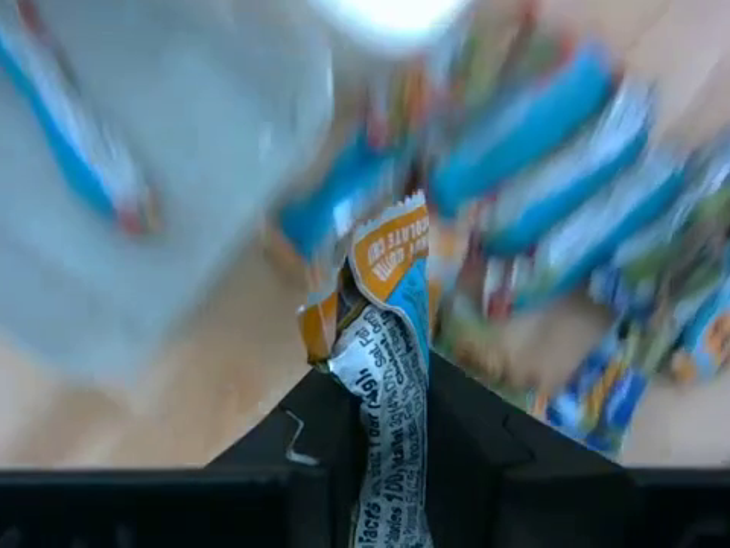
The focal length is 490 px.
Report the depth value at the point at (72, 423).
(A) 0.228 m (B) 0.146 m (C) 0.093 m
A
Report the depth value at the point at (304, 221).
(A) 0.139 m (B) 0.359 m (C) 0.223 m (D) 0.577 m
C
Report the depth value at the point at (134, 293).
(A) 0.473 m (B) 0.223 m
B
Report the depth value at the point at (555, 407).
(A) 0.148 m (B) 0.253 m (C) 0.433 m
B
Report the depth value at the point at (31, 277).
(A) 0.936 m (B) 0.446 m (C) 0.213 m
C
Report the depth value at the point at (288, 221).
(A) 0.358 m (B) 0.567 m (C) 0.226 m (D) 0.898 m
C
